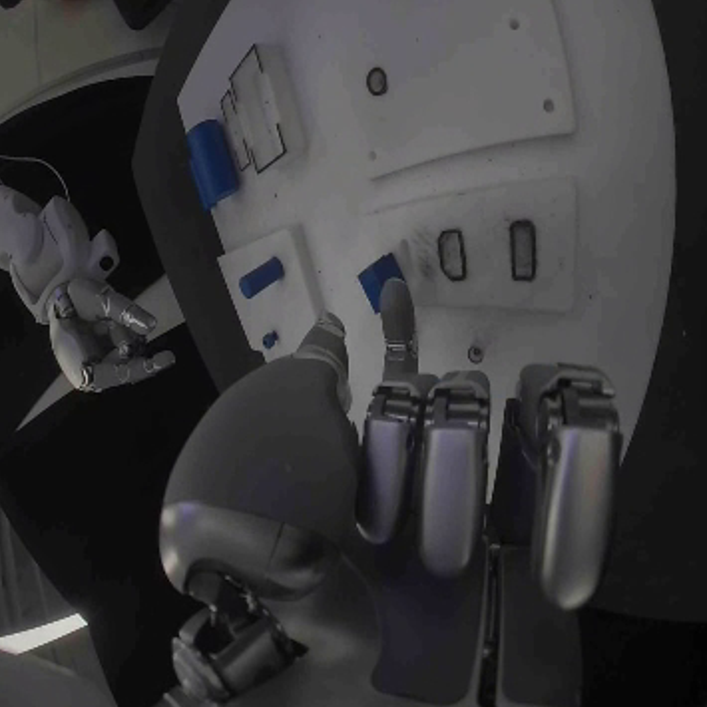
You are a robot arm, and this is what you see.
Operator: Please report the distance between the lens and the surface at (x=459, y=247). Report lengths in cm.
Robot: approximately 13 centimetres
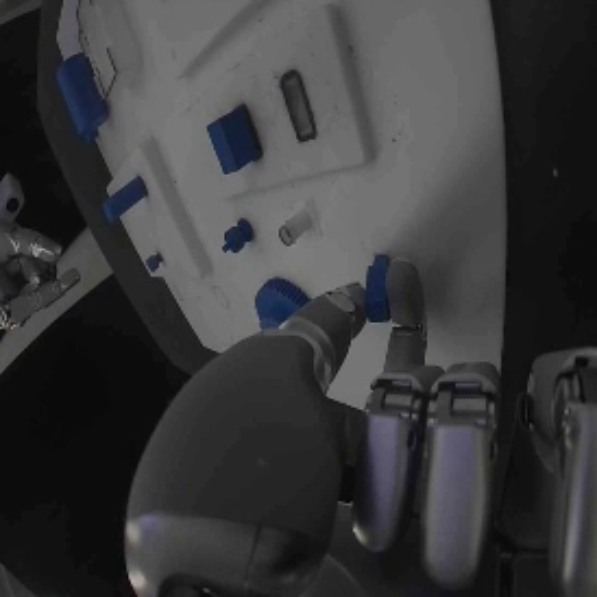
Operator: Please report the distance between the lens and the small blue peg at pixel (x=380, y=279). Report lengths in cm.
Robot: approximately 13 centimetres
